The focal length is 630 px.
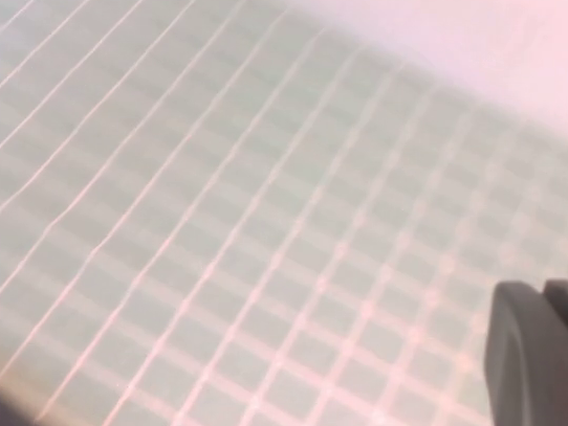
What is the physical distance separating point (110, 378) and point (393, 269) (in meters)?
0.278

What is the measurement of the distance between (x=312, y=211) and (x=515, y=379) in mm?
544

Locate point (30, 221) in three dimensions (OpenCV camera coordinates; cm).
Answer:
(-24.0, 0.8, 61.5)

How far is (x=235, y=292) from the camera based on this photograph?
59.6 centimetres

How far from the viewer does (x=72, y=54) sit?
28.26 inches

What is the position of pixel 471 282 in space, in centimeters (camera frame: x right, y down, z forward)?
(18.3, 6.8, 62.0)

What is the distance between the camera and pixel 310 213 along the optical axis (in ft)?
2.115

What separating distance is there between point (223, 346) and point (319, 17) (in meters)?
0.398

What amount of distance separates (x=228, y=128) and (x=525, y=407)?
613 mm

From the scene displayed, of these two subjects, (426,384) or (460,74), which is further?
(460,74)

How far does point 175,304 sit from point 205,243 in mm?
68

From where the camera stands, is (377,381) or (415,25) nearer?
(377,381)

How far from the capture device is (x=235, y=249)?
618 mm

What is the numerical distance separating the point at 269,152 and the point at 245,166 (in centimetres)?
3.2

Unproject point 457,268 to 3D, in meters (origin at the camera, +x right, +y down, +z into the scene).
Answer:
(0.172, 0.055, 0.626)

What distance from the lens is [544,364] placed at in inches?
3.38

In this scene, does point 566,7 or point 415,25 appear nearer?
point 566,7

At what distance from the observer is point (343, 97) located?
72.0cm

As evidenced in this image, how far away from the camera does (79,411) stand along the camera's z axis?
1.749ft

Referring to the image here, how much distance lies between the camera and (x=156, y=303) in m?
0.584

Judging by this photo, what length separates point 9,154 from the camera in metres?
0.649
